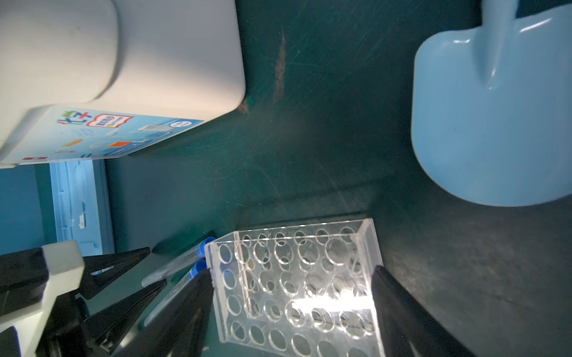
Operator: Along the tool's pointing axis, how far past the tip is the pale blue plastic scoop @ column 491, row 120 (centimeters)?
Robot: 4.0 cm
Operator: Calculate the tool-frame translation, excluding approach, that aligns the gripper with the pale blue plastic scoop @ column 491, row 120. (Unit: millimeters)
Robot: right by 108 mm; up by 59 mm
